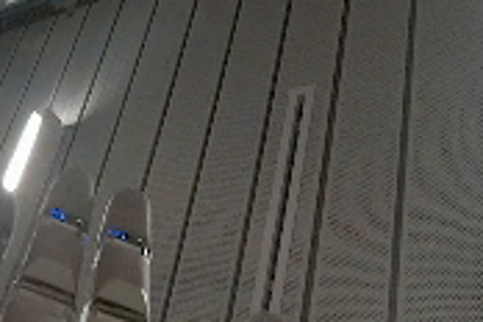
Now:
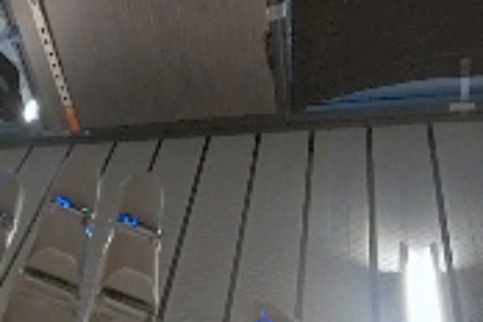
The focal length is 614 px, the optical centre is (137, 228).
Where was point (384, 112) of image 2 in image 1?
out of view
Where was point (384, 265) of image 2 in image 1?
out of view
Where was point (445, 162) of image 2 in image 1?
out of view
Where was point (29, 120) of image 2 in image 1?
out of view
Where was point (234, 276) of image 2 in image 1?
[409, 64]
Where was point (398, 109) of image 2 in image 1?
out of view
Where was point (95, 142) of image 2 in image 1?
out of view
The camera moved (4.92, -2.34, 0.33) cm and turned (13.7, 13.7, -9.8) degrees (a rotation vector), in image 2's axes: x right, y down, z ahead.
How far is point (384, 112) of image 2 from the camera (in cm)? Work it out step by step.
In image 1: out of view, so can't triangulate
Estimated depth ~ 204.4 cm
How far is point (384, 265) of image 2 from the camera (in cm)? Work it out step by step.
In image 1: out of view, so can't triangulate
Estimated depth ~ 167.6 cm
